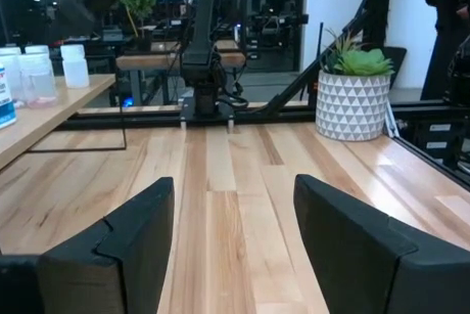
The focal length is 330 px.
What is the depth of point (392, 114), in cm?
70.3
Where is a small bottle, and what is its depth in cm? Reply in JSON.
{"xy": [39, 83], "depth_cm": 39.3}
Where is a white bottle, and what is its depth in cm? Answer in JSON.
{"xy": [75, 77], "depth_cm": 50.5}
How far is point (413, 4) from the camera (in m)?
3.07
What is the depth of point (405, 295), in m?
0.06
